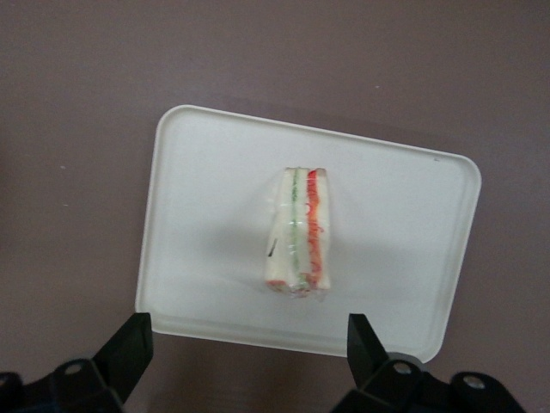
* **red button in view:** No.
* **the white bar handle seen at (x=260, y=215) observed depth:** White bar handle not found.
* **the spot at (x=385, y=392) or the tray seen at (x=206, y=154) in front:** The spot at (x=385, y=392).
